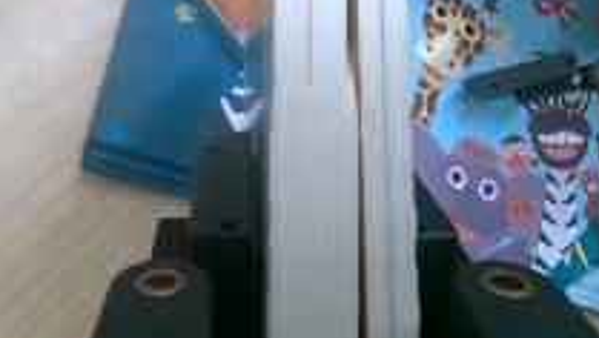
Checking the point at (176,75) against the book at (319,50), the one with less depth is the book at (319,50).
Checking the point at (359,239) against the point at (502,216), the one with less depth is the point at (359,239).
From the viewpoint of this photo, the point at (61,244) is 0.223 meters away.
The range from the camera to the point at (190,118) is 0.230 meters.
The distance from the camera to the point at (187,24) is 0.234 meters.
